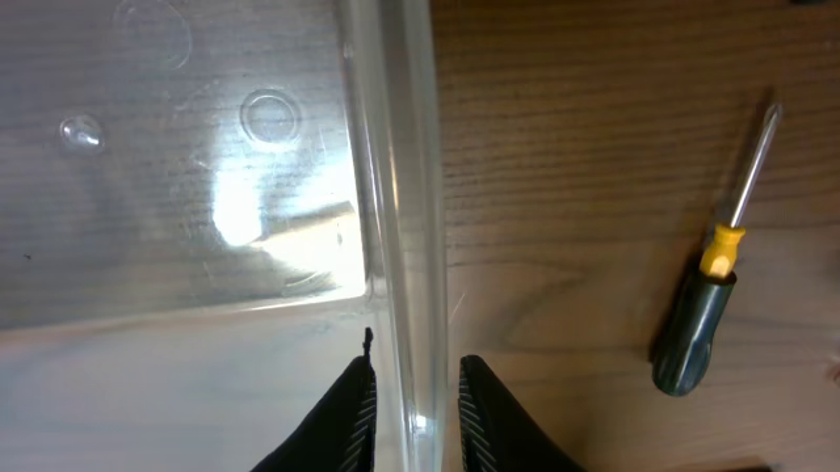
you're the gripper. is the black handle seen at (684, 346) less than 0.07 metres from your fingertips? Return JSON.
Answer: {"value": false}
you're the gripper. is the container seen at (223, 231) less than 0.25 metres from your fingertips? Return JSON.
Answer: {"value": true}
